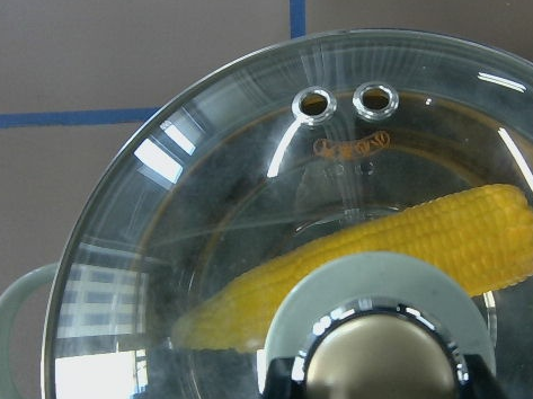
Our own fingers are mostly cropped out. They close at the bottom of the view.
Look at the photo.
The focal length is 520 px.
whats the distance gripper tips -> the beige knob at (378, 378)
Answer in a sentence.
The Euclidean distance from the gripper fingertips to the beige knob at (378, 378) is 0.027 m.
